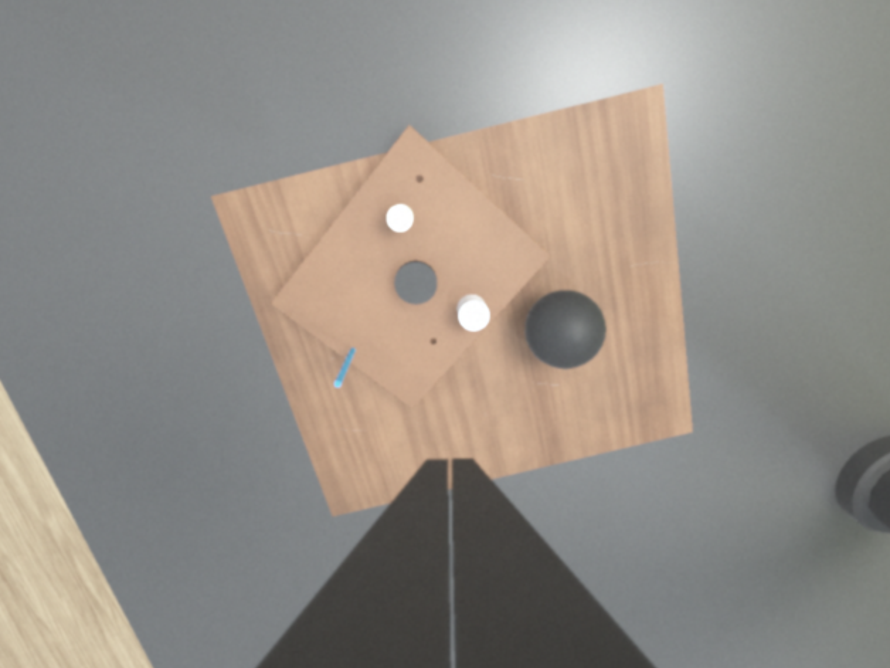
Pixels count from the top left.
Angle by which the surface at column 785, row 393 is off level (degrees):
0°
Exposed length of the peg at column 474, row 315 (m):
0.021 m
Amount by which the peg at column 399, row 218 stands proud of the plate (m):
0.021 m
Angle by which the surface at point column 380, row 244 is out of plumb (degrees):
90°
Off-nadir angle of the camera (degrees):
18°
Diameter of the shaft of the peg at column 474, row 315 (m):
0.021 m
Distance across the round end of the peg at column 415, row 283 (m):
0.030 m
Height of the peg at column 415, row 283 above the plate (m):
0.008 m
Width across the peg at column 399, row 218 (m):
0.016 m
